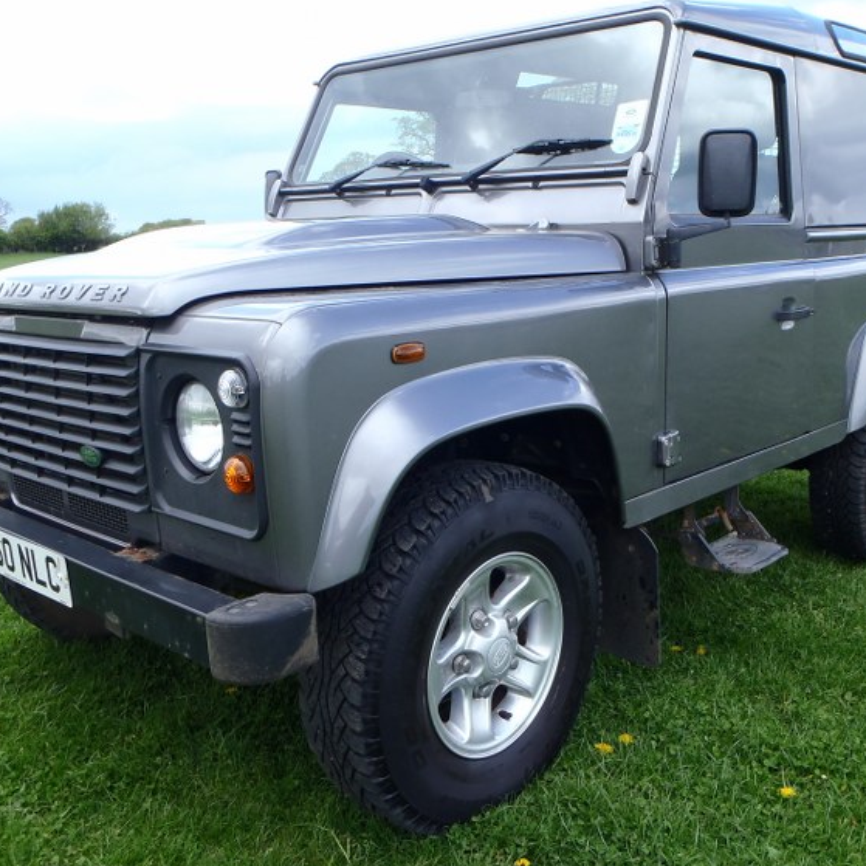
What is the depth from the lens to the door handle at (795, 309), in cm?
297.0
